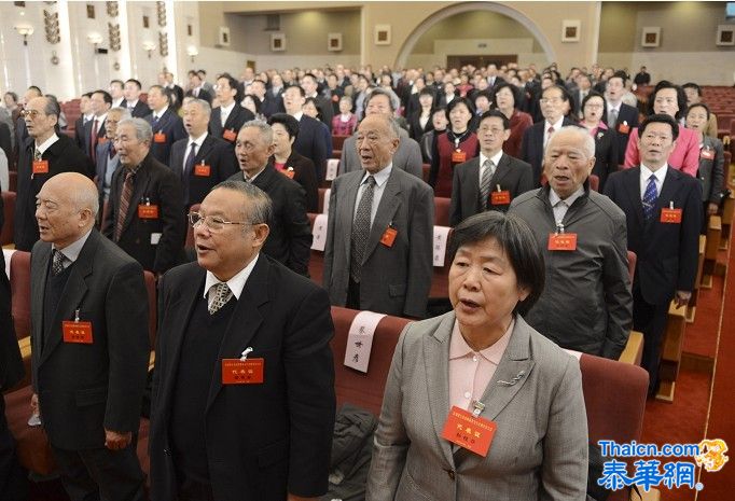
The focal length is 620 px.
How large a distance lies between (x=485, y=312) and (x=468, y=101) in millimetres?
3929

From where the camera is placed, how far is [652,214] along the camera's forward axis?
3.17 m

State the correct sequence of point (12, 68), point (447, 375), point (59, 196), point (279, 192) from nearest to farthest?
point (447, 375)
point (59, 196)
point (279, 192)
point (12, 68)

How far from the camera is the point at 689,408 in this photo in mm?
3350

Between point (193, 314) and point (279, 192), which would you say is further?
point (279, 192)

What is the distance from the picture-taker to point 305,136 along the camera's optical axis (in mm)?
5391

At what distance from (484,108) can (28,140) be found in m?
4.88

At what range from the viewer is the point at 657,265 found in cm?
319

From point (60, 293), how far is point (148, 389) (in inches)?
25.0

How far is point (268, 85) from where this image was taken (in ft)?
39.6

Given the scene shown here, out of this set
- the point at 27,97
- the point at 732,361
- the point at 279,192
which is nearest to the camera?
the point at 279,192

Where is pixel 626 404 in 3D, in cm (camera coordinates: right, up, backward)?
(82, -49, -195)

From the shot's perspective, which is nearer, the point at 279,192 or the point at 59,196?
the point at 59,196

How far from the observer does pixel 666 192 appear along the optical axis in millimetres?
3131

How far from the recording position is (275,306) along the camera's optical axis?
169 cm

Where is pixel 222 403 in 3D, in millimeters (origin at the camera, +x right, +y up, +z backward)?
(-392, -414, -1667)

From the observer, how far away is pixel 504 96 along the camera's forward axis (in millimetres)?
6121

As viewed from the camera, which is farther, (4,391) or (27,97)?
(27,97)

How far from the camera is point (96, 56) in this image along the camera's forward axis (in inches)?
642

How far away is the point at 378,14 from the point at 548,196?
1914cm

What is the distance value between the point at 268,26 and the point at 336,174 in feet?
65.1

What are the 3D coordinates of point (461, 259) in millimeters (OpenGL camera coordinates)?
(216, -20, -1413)

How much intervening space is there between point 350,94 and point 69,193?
8.46 m
